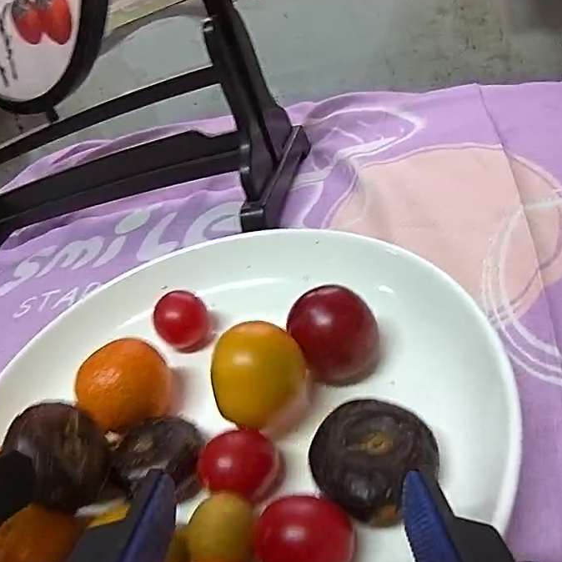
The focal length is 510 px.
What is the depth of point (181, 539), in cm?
15.7
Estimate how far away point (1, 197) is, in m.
0.436
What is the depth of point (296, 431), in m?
0.207
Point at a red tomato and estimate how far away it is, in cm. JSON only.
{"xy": [304, 539], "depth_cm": 14.4}
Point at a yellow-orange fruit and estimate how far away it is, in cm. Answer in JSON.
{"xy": [258, 373], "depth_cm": 18.7}
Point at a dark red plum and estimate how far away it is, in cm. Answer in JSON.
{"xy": [333, 335], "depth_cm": 20.1}
